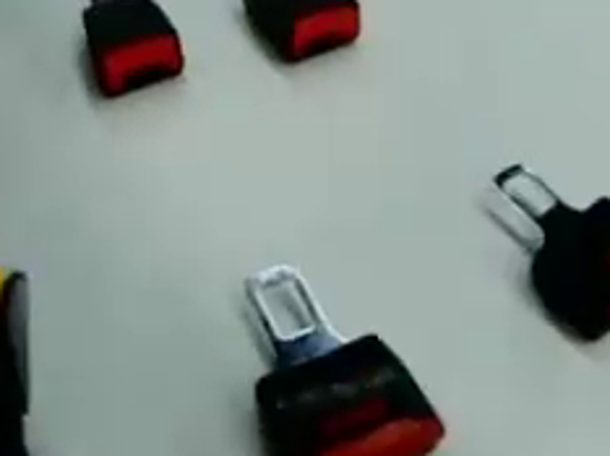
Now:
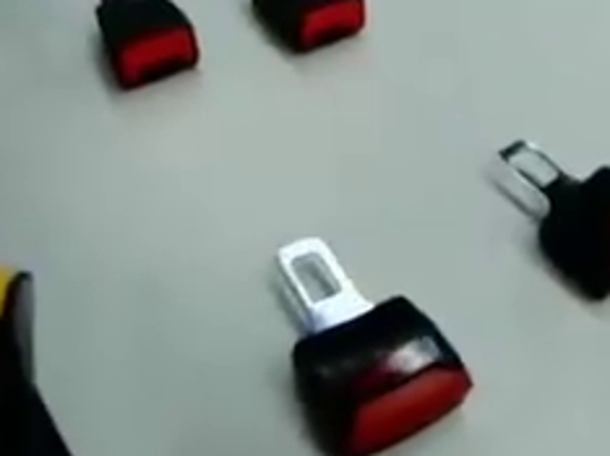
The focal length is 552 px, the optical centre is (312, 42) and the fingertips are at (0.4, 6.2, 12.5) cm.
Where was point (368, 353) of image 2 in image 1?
[336, 394]
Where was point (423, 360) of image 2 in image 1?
[393, 406]
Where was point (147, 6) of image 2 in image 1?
[134, 10]
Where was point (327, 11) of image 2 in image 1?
[319, 19]
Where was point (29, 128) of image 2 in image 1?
[10, 136]
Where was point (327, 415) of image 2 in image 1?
[288, 455]
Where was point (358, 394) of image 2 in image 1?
[322, 436]
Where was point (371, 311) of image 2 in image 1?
[342, 349]
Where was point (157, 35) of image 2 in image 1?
[142, 41]
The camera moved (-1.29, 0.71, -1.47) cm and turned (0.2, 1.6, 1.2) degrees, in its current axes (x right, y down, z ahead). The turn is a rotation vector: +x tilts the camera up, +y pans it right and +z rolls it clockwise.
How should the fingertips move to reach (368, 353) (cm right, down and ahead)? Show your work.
Same point in image 1: (336, 394)
Lens distortion: too large to triangulate
Estimated depth ~ 15.4 cm
Right of the camera ~ 1.8 cm
Down from the camera ~ 9.8 cm
Offset = (right, down, depth) - fingertips = (1.8, 9.8, 15.4) - (0.4, 6.2, 12.5) = (1.4, 3.6, 2.9) cm
Between the fingers? no
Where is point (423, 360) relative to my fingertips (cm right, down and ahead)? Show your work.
Same point in image 1: (393, 406)
Lens distortion: too large to triangulate
Estimated depth ~ 15.1 cm
Right of the camera ~ 3.5 cm
Down from the camera ~ 10.1 cm
Offset = (right, down, depth) - fingertips = (3.5, 10.1, 15.1) - (0.4, 6.2, 12.5) = (3.1, 3.9, 2.6) cm
Between the fingers? no
